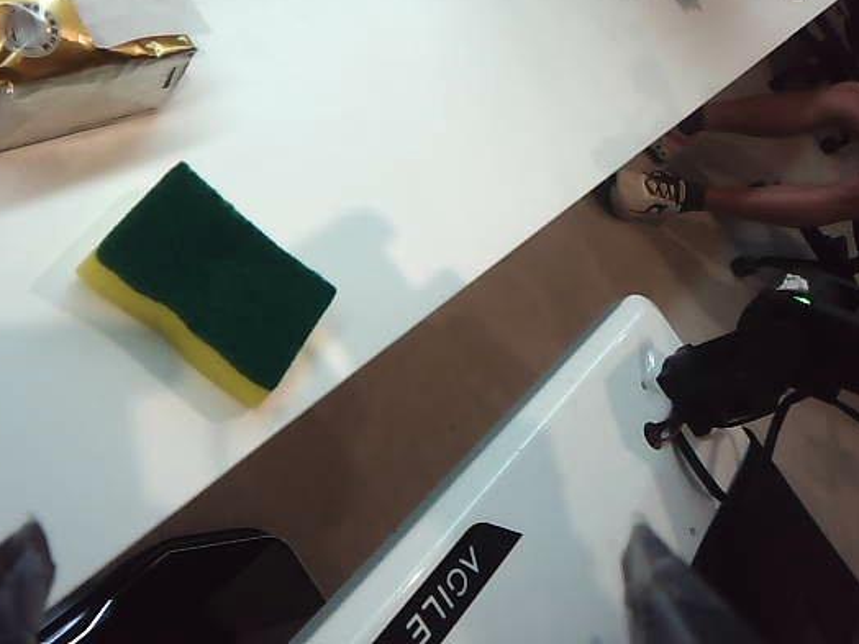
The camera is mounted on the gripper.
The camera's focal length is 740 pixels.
Operator: Which direction would be a mistaken instruction for sliding from the sponge over to the tissue pack in this image, right or left?
Robot: Right.
Operator: From the camera's view, the sponge is not on which side of the tissue pack: left or right?
Robot: Left.
